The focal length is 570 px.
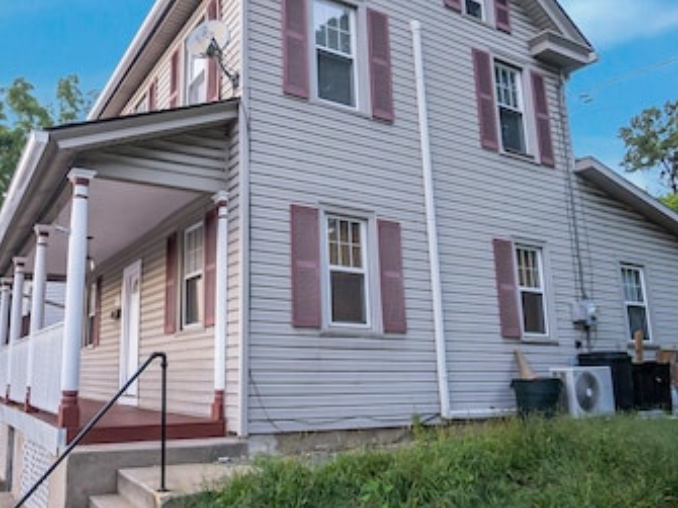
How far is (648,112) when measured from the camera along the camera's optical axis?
128ft

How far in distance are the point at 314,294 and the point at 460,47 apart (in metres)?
5.01

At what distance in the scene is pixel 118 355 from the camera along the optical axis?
923 cm

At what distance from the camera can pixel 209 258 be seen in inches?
258

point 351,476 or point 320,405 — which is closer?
point 351,476

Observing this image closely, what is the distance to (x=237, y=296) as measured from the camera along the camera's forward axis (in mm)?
5944

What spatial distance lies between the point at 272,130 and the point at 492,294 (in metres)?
3.98

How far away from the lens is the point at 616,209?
11019 mm

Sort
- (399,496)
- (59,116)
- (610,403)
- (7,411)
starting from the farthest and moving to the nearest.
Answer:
(59,116), (610,403), (7,411), (399,496)

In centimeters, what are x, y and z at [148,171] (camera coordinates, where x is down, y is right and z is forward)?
(-87, -200, 576)

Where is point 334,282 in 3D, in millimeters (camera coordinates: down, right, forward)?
(344, -101, 6932)

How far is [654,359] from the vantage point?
34.8ft

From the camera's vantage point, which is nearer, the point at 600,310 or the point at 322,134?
the point at 322,134

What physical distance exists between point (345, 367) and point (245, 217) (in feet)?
6.77

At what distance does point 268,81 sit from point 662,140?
37.2 meters

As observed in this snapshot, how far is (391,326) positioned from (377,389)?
0.77 meters

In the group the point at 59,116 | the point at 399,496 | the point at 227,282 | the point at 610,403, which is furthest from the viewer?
the point at 59,116

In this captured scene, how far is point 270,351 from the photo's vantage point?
237 inches

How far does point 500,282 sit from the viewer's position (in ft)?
28.8

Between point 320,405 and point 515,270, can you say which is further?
point 515,270

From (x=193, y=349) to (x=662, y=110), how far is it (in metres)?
38.7

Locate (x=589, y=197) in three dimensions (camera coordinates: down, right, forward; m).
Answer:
(-0.92, 3.99, 10.66)

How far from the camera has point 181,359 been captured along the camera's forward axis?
7011 millimetres
